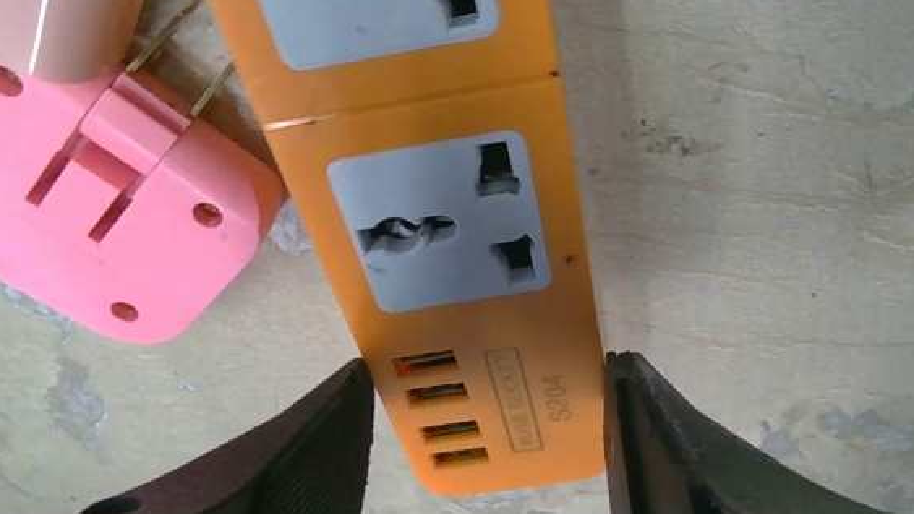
Operator: Is the separation between the pink plug near x=65, y=182 and the tool tip below 20 centimetres?
Robot: yes
